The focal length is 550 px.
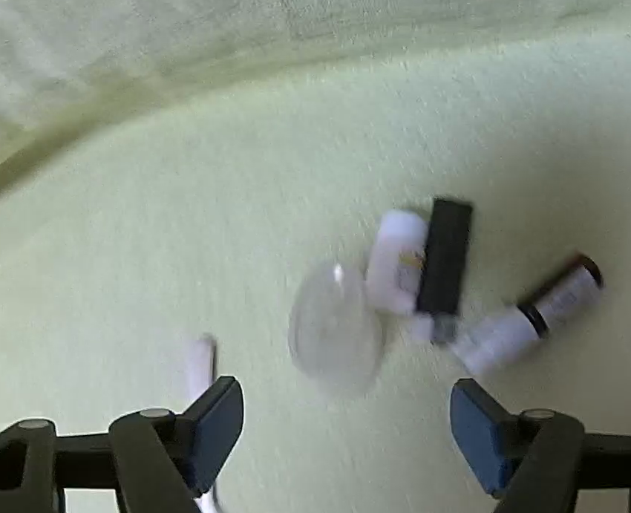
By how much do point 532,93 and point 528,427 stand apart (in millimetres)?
277

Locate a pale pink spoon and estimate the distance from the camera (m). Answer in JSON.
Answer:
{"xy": [199, 367], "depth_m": 0.297}

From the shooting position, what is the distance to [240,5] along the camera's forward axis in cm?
28.9

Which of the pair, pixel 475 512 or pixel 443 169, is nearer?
pixel 475 512

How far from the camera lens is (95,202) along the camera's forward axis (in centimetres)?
35.1

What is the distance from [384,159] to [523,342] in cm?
13.1

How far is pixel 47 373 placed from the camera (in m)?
0.316

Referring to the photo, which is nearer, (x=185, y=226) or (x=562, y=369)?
(x=562, y=369)

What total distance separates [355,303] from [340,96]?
0.134 meters

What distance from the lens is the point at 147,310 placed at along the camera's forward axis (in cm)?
31.5

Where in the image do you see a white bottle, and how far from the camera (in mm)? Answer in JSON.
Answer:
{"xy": [397, 260], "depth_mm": 292}

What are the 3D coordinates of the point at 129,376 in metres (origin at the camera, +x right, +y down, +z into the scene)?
(-0.108, 0.067, 0.304)

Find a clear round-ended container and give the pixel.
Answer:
[338, 330]

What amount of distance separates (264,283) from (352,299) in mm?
50

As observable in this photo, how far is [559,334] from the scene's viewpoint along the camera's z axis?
10.59 inches

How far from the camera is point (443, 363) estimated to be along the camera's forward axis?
275 mm

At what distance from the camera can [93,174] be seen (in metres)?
0.359

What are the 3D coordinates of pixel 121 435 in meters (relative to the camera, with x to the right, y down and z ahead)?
(-0.036, 0.033, 0.095)

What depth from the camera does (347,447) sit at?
269mm

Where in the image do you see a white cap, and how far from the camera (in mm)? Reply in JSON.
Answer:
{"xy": [502, 340], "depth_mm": 265}
